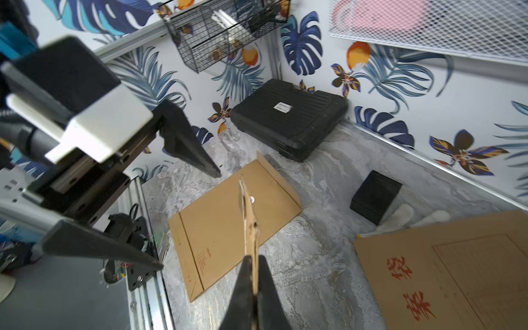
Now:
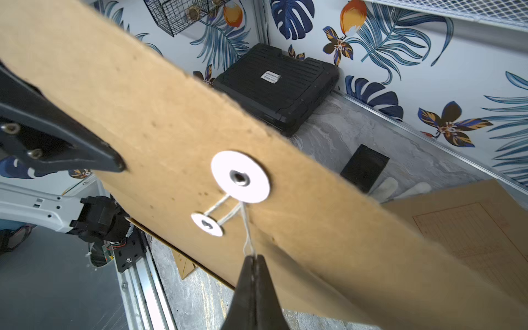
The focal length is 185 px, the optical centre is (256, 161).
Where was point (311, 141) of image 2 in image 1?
[322, 167]
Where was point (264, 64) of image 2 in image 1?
[276, 96]
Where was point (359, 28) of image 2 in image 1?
[364, 64]
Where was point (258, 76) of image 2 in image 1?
[271, 106]
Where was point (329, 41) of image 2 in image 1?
[337, 76]
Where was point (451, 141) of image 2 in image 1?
[468, 169]
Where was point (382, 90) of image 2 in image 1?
[391, 120]
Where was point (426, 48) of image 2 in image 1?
[429, 81]
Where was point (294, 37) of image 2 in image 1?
[304, 73]
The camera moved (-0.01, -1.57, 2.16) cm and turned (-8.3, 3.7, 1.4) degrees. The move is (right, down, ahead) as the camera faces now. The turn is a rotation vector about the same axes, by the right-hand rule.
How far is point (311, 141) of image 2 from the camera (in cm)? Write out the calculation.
In image 1: (322, 167)
Lens distortion: small
Corrected for the turn = (322, 167) rotated by (8.3, -3.7, -1.4) degrees = (309, 139)
Shift in x = 309 - 311 = -2 px, too small to triangulate
Depth by eye ≈ 56.2 cm
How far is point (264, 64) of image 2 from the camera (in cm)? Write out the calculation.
In image 1: (276, 96)
Lens distortion: small, but non-square pixels can throw off triangulation
Depth by eye ≈ 67.6 cm
